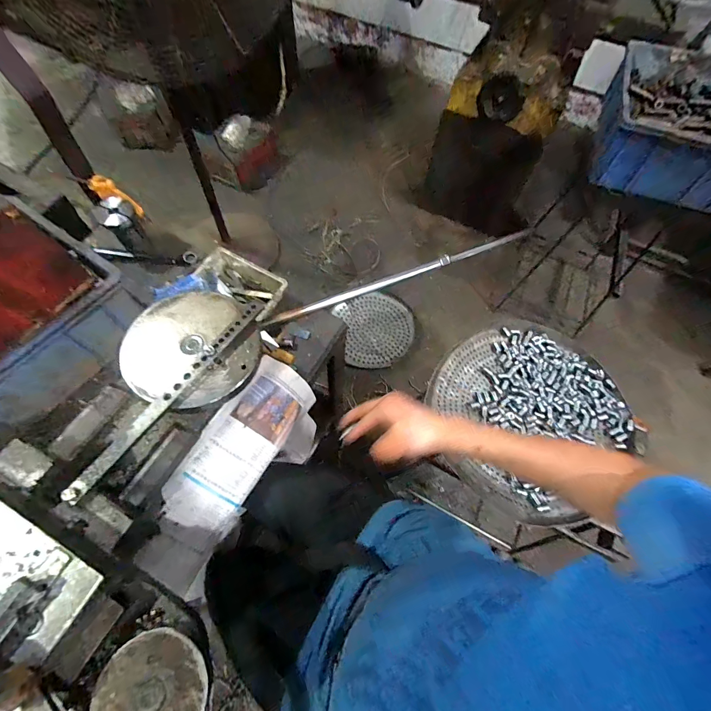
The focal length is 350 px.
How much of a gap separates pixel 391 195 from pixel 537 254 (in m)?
0.776

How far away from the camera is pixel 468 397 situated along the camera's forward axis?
0.708 meters

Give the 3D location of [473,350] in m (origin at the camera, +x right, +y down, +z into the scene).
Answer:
(0.251, -0.010, 0.749)

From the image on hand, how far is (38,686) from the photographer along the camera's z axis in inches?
12.23

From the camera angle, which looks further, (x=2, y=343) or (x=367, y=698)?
(x=2, y=343)

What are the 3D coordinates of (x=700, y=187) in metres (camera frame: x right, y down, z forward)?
(0.915, -0.446, 0.935)

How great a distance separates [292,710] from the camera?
46.8 centimetres

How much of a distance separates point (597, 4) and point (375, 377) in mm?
1452

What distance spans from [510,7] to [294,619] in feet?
6.053

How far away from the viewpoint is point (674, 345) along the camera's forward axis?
4.958ft

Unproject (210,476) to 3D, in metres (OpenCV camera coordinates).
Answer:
(-0.221, 0.185, 0.537)

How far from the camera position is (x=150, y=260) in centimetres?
78.0

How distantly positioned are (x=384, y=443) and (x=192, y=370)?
11.06 inches

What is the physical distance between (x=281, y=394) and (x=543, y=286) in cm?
149.2

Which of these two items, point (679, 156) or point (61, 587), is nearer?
point (61, 587)

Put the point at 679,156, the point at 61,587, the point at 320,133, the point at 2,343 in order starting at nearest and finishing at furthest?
the point at 61,587 < the point at 2,343 < the point at 679,156 < the point at 320,133

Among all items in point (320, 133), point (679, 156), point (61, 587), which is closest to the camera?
point (61, 587)

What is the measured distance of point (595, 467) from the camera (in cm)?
35.5

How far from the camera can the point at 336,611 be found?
47.7 cm

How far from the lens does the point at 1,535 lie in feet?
1.140

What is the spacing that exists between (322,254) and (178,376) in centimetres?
122.5

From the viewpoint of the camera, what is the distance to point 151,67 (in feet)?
6.238

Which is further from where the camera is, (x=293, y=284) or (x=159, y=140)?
(x=159, y=140)
